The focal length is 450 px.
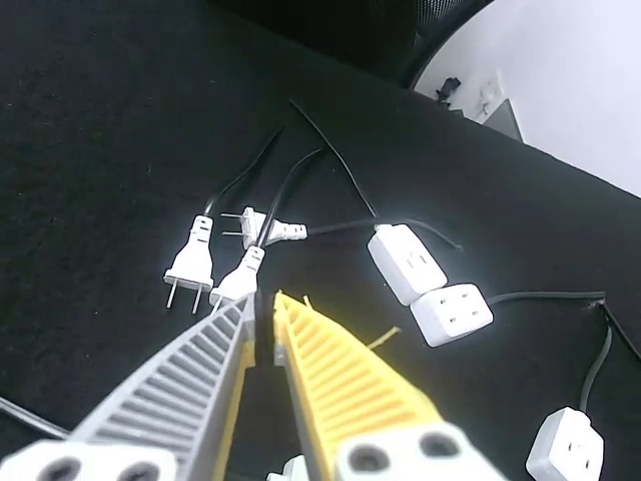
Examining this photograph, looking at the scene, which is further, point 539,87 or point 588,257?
point 539,87

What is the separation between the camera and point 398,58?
0.481 metres

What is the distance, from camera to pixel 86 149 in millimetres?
262

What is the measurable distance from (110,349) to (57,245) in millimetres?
60

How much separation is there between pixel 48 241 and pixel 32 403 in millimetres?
78

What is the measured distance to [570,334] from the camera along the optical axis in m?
0.327

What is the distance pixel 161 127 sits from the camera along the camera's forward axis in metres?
0.294

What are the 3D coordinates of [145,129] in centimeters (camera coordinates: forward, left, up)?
(28.8, 10.3, 6.5)

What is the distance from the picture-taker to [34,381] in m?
0.187

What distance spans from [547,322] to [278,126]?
239mm

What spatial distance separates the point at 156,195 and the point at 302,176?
0.335ft

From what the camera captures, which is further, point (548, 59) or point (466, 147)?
point (548, 59)

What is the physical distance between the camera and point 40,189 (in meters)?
0.237

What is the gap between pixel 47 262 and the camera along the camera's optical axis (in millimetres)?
217

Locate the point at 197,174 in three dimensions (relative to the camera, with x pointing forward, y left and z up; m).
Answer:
(0.282, 0.069, 0.036)

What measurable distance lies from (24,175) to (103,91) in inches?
3.28

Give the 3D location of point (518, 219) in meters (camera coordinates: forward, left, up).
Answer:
(0.387, -0.177, 0.011)

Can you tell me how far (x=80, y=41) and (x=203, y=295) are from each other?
0.677ft

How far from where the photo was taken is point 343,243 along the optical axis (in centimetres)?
29.6

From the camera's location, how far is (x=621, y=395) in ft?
1.012

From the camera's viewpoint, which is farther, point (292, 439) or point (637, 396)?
point (637, 396)

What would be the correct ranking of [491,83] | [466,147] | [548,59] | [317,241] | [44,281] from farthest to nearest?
[491,83], [548,59], [466,147], [317,241], [44,281]

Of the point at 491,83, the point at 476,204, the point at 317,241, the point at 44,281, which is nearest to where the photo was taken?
the point at 44,281
